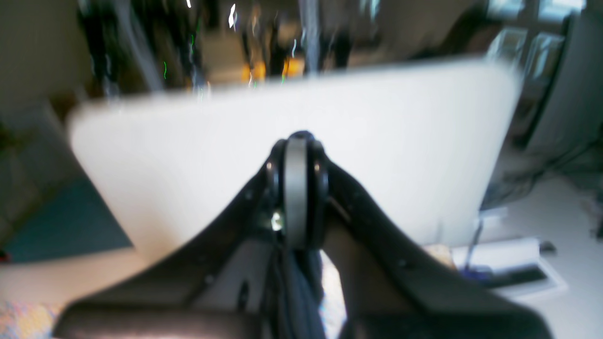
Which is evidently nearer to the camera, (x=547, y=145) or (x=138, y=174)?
(x=138, y=174)

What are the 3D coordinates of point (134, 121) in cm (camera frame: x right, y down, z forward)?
(-24.7, -7.2, 37.9)

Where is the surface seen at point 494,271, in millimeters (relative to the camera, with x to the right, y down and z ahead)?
(442, 235, 589)

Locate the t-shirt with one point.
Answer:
(297, 291)

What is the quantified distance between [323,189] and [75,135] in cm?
45.2

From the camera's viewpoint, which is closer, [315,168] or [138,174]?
[315,168]

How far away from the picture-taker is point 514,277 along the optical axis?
595mm

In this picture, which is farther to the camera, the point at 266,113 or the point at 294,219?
the point at 266,113

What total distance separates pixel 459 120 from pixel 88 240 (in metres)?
1.072

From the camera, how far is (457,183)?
0.525 m

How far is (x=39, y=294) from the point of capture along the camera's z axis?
65.1 centimetres

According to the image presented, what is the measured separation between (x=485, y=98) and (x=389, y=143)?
0.175 m

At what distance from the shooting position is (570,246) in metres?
0.653

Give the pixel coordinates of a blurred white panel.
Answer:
(291, 117)

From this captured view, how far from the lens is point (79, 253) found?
2.523ft

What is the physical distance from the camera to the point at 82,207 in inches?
38.67

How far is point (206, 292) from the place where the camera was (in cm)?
4.9

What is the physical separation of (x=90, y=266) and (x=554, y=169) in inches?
61.83

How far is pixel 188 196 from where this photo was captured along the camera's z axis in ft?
1.508
